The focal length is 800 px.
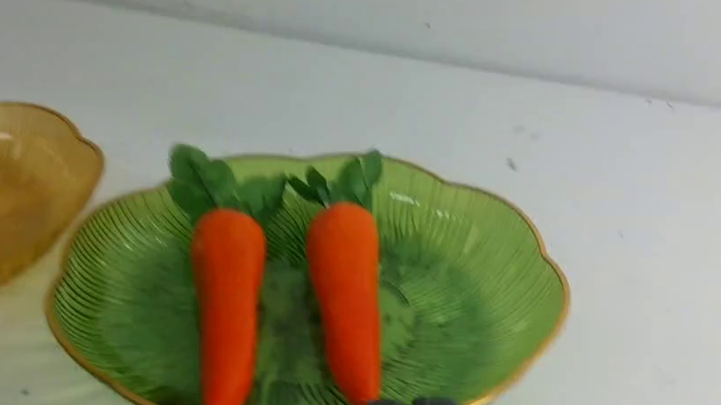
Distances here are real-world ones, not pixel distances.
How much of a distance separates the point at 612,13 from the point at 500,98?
3.89 inches

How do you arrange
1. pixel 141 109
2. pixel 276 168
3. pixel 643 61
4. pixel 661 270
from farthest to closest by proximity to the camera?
pixel 643 61
pixel 141 109
pixel 661 270
pixel 276 168

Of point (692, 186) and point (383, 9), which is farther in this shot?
point (383, 9)

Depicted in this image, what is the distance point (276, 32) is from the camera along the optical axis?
60.4 cm

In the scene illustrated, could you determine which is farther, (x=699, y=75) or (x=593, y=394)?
(x=699, y=75)

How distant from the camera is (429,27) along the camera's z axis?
587 millimetres

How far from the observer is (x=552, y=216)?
0.435 meters

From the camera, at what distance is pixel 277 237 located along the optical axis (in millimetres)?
353

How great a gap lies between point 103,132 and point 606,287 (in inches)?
10.89

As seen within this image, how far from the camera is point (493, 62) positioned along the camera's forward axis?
596 millimetres

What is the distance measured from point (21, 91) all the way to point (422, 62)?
0.270 m

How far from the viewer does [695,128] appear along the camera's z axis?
552mm

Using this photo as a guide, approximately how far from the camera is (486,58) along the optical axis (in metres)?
0.595

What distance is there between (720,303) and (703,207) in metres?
0.093

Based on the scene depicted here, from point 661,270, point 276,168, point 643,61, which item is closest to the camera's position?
point 276,168

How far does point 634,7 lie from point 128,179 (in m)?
0.363

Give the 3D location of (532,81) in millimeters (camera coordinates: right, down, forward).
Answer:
(125, -88, 590)

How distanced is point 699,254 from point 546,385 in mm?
149

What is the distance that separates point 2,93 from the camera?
1.559 ft

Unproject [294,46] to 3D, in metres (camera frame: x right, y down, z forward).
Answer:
(-0.047, -0.111, 0.587)

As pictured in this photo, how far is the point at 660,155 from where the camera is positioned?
1.679ft

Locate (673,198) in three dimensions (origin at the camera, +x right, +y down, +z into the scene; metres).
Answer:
(0.183, -0.002, 0.468)

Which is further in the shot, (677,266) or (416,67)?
(416,67)
